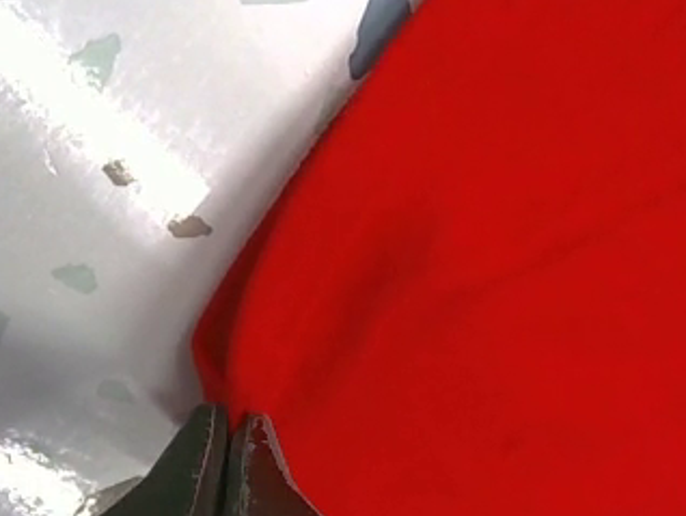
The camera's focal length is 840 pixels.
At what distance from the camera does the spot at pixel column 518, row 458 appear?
22.6cm
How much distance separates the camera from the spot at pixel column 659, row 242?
23.1cm
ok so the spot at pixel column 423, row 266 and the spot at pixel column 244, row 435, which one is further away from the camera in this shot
the spot at pixel column 423, row 266
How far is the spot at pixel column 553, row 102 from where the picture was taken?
20.4cm
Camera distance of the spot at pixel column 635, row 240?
22.8cm
